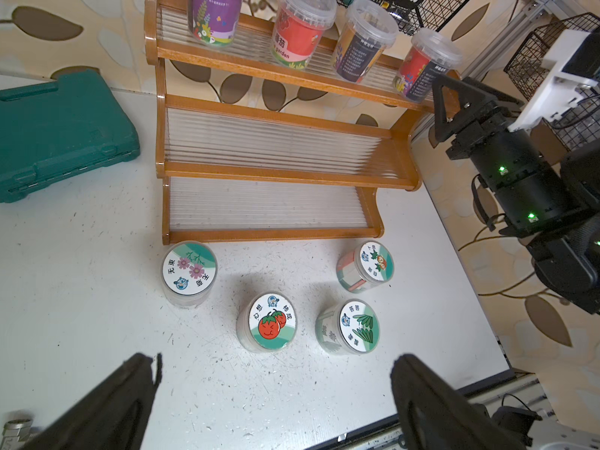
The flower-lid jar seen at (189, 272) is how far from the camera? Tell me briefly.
Maybe 358 mm.
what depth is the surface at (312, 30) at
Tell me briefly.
Maybe 284 mm.
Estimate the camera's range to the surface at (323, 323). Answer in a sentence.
It's about 470 mm away.
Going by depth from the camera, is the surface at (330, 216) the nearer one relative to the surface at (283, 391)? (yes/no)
no
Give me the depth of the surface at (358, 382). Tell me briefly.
Roughly 482 mm from the viewpoint.
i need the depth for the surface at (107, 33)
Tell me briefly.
Roughly 464 mm.
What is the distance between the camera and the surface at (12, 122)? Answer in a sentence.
The depth is 367 mm.
